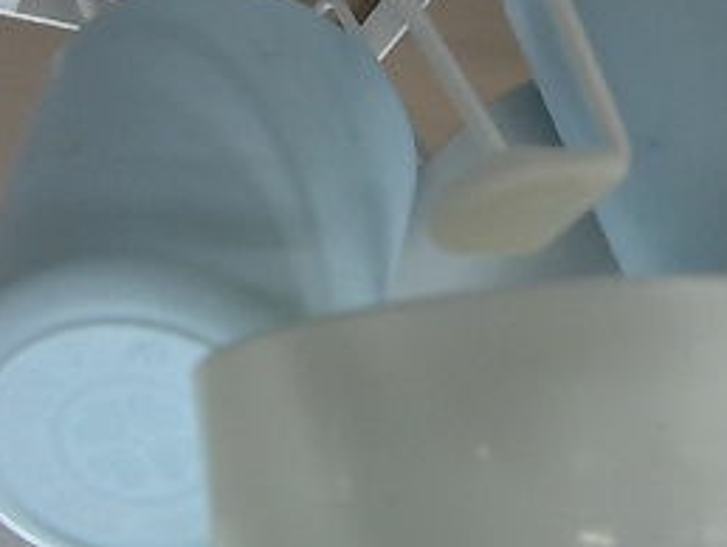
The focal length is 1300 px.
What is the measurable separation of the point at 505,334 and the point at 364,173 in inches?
4.32

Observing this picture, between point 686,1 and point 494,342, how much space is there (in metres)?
0.128

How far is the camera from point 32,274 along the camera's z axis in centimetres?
18.4

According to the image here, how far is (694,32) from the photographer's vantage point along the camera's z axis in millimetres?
214

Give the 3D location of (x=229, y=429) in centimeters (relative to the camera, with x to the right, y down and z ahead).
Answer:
(-1.2, 1.4, 12.3)

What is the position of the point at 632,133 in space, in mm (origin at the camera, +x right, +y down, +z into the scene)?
(47, -24, 222)

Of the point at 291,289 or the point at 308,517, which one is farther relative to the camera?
the point at 291,289

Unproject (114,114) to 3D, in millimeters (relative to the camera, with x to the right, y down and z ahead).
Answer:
(-38, -25, 203)

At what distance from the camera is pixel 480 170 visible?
15.5 cm

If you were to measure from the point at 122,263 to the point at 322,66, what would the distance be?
5.6cm

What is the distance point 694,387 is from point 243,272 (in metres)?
0.087

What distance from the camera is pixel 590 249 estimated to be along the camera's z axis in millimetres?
249

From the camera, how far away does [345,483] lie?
0.366ft

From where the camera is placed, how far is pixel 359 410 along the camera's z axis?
0.111m

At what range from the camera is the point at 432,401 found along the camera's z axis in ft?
0.354

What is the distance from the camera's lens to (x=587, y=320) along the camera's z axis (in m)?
0.107

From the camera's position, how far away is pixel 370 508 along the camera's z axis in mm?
110

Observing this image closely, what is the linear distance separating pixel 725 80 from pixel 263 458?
12.5 cm
